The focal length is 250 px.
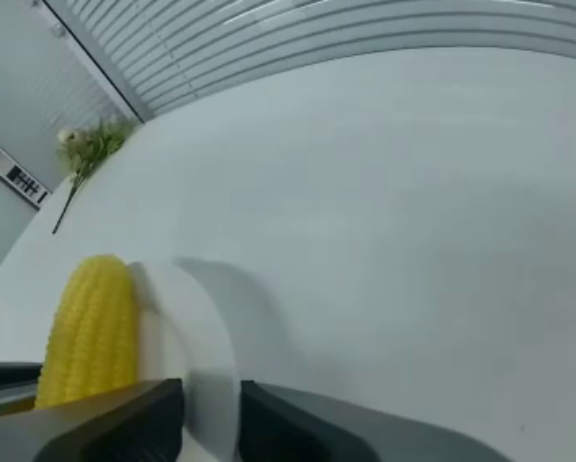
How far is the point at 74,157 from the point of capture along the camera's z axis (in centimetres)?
37.2

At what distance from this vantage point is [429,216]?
0.455ft

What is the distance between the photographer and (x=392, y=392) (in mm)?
87

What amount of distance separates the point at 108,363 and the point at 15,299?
327 millimetres

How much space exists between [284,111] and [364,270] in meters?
0.218

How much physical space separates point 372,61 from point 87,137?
0.553 metres

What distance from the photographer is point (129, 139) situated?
454 mm

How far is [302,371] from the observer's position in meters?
0.099

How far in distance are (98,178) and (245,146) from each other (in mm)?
326

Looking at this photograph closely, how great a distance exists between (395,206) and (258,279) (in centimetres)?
9.0

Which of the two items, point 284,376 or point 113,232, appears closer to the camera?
point 284,376

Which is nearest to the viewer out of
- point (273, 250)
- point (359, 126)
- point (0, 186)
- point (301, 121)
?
point (273, 250)

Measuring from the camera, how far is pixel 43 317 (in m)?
0.160

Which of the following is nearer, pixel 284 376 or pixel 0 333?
pixel 284 376

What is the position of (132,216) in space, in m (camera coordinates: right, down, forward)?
(-0.164, -0.020, 0.229)

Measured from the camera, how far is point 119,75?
17.22 inches

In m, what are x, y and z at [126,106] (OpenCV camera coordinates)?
(-0.362, -0.318, 0.480)

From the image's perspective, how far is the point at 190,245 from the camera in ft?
0.564

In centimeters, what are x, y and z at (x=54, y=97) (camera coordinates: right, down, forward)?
(-63.8, -43.8, 47.3)

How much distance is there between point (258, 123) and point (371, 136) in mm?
132

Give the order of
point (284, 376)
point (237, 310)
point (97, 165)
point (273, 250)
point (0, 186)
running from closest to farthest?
1. point (284, 376)
2. point (237, 310)
3. point (273, 250)
4. point (97, 165)
5. point (0, 186)

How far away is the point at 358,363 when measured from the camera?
0.097 meters

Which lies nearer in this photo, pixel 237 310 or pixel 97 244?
pixel 237 310
